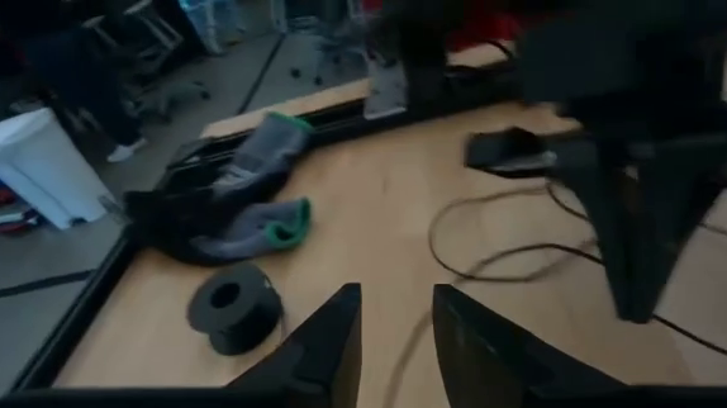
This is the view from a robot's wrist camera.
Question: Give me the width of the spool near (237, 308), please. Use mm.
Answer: 68 mm.

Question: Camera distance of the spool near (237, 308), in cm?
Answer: 30.3 cm.

